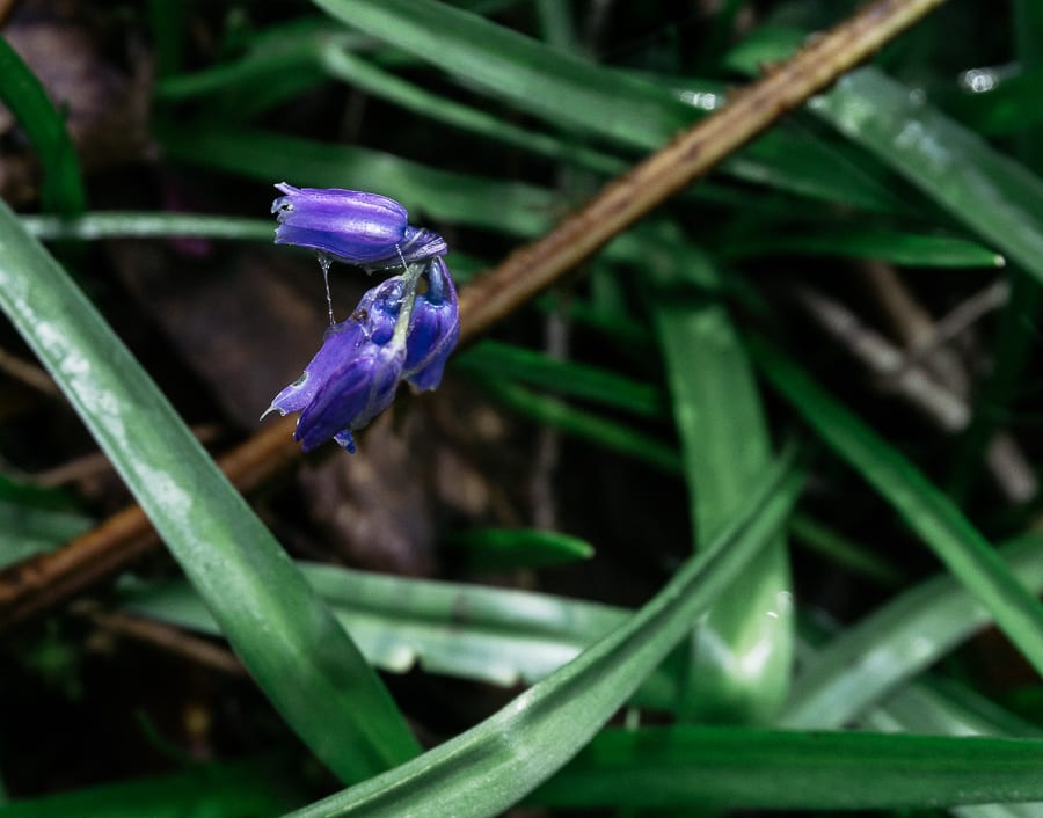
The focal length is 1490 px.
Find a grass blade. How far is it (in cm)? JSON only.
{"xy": [714, 497], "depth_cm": 17.5}
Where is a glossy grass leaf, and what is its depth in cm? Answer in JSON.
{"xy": [440, 628], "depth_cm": 15.9}
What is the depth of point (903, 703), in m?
0.168
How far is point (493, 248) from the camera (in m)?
0.214
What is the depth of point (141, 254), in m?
0.186
